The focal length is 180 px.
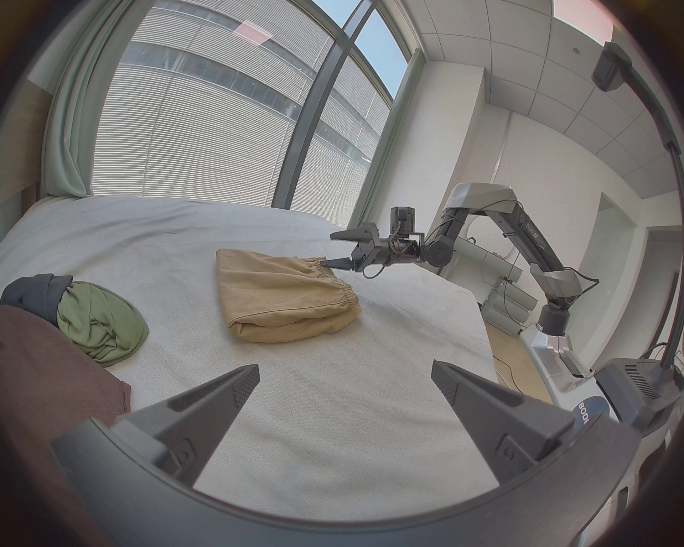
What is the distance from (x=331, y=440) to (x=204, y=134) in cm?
139.9

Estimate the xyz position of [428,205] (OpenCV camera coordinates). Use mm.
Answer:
(938, -741, 1827)

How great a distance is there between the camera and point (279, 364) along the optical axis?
8.35 inches

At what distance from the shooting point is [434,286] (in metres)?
0.797

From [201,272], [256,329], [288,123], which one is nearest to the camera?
[256,329]

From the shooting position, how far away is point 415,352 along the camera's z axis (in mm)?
326

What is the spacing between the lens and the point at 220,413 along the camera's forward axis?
0.056m

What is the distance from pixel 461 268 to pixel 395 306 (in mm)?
2352

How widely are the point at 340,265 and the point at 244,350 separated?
0.270m

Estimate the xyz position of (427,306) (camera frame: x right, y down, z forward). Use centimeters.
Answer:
(27.0, 10.5, 54.7)

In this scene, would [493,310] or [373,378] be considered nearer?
[373,378]

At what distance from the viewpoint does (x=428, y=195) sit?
1805 millimetres

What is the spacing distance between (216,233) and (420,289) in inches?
28.85

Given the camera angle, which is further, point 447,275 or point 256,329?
point 447,275

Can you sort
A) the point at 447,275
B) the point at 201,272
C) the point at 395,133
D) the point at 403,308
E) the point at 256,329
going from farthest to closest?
the point at 447,275 > the point at 395,133 > the point at 403,308 > the point at 201,272 > the point at 256,329

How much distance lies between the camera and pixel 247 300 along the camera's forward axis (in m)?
0.243

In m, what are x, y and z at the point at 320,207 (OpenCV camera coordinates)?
(-0.220, -0.675, 1.799)

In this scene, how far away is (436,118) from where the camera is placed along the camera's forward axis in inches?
60.34

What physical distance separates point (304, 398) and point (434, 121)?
2.540m

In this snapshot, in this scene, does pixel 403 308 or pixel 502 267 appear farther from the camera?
pixel 502 267

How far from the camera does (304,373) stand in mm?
214

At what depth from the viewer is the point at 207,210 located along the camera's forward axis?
2.239 feet

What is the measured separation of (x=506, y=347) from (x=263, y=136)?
2823mm
